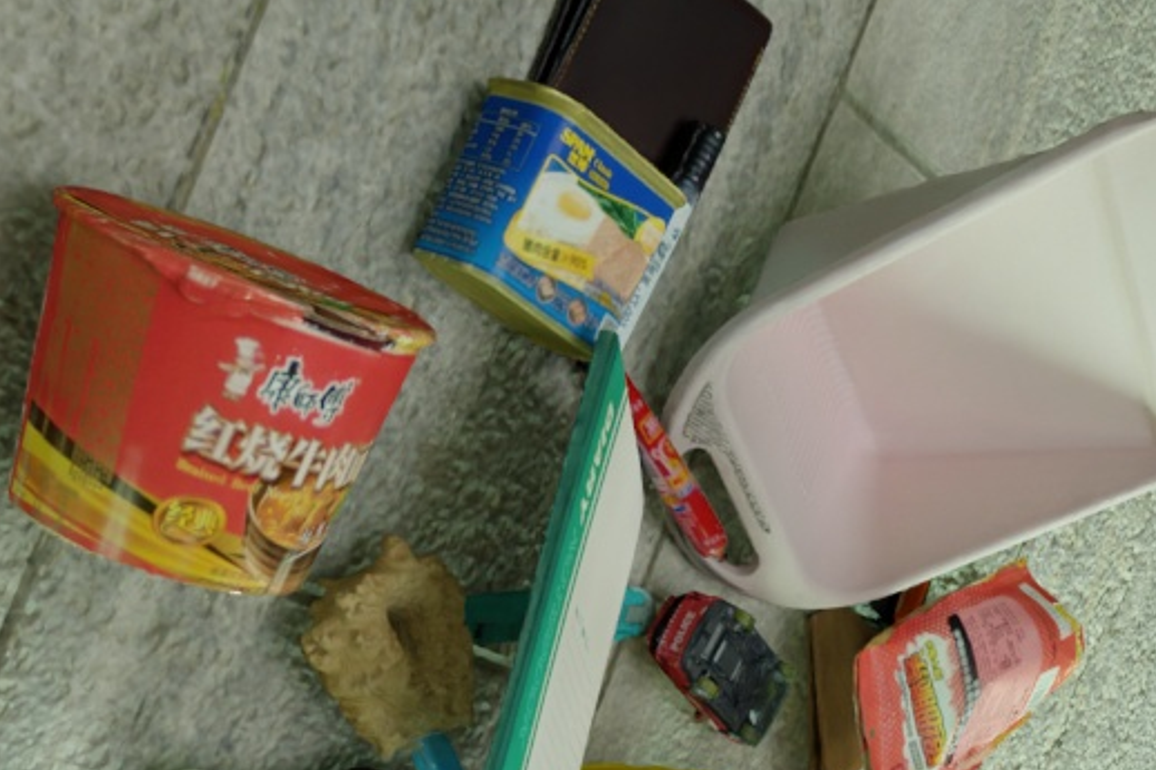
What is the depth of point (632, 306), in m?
0.919
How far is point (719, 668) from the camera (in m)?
1.038
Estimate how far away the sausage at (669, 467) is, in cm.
96.8
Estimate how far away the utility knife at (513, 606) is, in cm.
97.0
